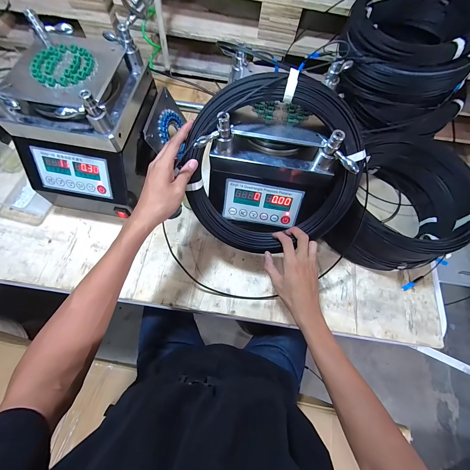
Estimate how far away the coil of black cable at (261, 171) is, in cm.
40.5
